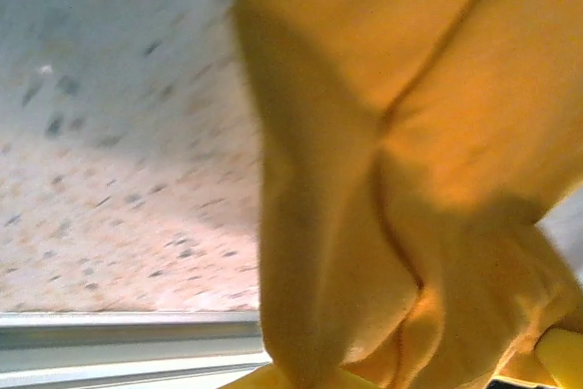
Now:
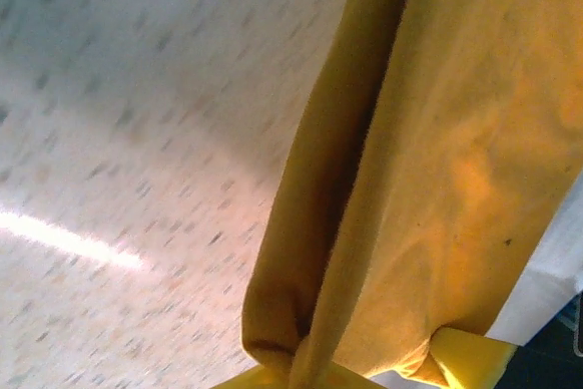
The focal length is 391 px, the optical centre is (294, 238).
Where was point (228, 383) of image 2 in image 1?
on the gripper
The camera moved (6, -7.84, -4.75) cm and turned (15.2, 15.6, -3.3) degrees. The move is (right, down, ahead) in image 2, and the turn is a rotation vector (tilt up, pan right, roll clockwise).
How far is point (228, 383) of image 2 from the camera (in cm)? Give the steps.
Match in image 1: it moves with the camera, so can't triangulate
Depth by eye ≈ 7.7 cm
